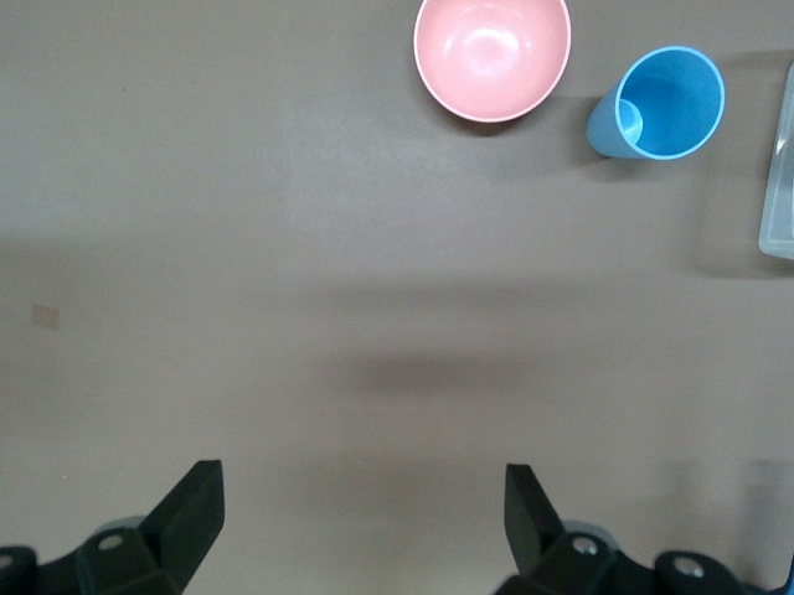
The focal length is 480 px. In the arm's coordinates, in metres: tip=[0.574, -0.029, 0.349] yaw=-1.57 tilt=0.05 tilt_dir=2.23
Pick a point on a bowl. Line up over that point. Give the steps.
Bowl: pixel (491, 56)
Spot straight below the gripper: (400, 307)
Error right in the image ~ 0.090 m
Error up in the image ~ 0.244 m
Image right, in the arm's axes = (cos(yaw), sin(yaw)) = (cos(-1.57), sin(-1.57)) = (0.001, -1.000)
Image up, in the arm's axes = (-sin(yaw), cos(yaw)) = (1.000, 0.001)
Move = error right * image right + error up * image up = 0.090 * (0.001, -1.000) + 0.244 * (1.000, 0.001) = (0.244, -0.090) m
Goal = tip + move = (0.574, -0.029) + (0.244, -0.090) = (0.818, -0.119) m
Length of the move = sqrt(0.244**2 + (-0.090)**2) = 0.260 m
Lined up before the move (within 0.02 m)? 0.260 >= 0.02, so no
